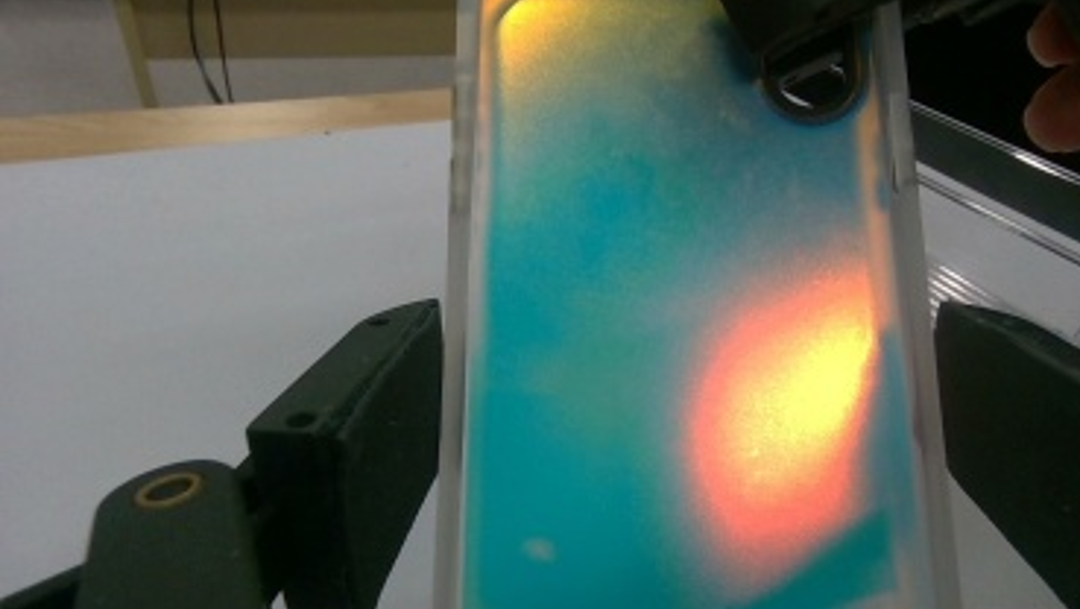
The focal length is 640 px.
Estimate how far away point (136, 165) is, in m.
0.30
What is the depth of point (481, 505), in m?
0.08
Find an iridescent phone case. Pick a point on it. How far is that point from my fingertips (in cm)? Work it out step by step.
Where the fingertips would meet: at (677, 342), depth ~ 11.2 cm
Iridescent phone case: at (692, 537), depth ~ 8.0 cm
Forward = object depth - fingertip depth = 8.0 - 11.2 = -3.2 cm
Right of the fingertips ~ -0.1 cm
Down from the fingertips ~ 2.4 cm
Distance = sqrt(forward**2 + right**2 + down**2) = sqrt((-3.2)**2 + (-0.1)**2 + 2.4**2) = 4.0 cm
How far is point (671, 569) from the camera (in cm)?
8.0
